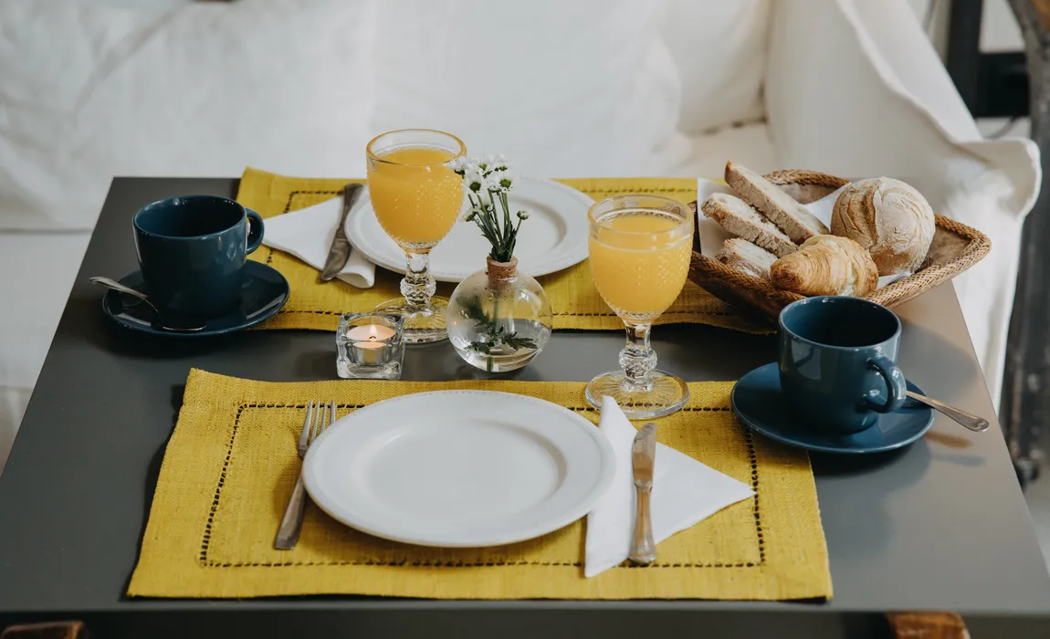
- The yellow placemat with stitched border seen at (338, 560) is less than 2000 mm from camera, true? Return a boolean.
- True
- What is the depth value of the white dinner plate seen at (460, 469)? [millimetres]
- 1121 mm.
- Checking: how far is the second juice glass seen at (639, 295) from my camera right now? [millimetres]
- 1209 mm.
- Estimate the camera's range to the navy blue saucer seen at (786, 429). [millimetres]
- 1165 mm.
